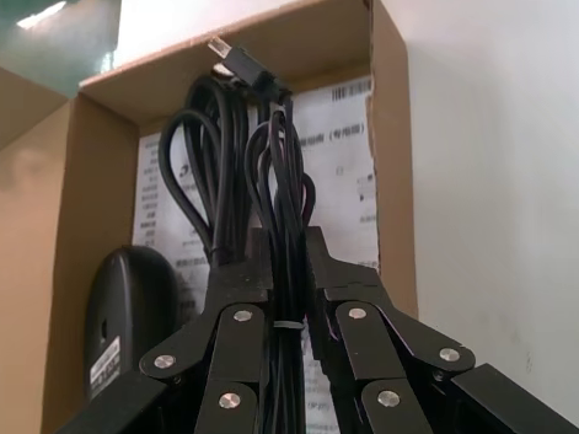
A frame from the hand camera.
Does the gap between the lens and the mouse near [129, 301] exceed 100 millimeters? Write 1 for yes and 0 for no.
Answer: 1
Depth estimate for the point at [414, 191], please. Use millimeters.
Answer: 236 millimeters
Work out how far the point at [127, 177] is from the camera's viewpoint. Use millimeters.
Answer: 320 millimeters
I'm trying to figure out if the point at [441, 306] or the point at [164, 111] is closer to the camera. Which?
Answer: the point at [441, 306]
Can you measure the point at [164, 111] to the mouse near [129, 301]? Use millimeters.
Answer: 121 millimeters
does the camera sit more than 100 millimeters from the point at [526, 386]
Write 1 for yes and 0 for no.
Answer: 1
